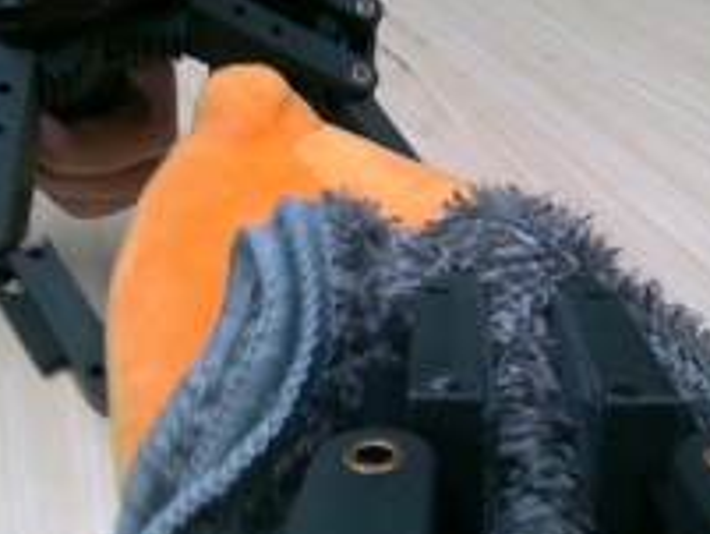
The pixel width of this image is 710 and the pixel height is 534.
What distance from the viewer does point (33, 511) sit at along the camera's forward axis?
0.243 metres

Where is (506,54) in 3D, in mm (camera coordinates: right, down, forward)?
(93, -128, 459)

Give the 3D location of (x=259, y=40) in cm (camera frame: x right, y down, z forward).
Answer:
(-2.4, -5.8, 20.0)

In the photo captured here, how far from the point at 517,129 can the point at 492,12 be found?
0.151 meters

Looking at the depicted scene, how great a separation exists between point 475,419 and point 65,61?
0.497ft

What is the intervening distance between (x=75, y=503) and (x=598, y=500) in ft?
0.684

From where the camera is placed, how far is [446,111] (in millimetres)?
409

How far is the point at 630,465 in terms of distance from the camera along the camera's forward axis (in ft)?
0.231

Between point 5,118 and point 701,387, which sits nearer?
point 701,387

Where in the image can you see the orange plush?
[199,224]

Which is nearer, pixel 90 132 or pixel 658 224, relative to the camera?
pixel 90 132

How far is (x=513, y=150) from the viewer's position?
376 millimetres

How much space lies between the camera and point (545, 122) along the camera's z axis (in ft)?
1.296

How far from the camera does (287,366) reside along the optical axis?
3.55 inches

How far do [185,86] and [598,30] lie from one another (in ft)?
0.840

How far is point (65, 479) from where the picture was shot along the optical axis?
251mm

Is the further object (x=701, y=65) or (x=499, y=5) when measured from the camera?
(x=499, y=5)

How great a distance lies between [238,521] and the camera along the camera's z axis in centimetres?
8.3
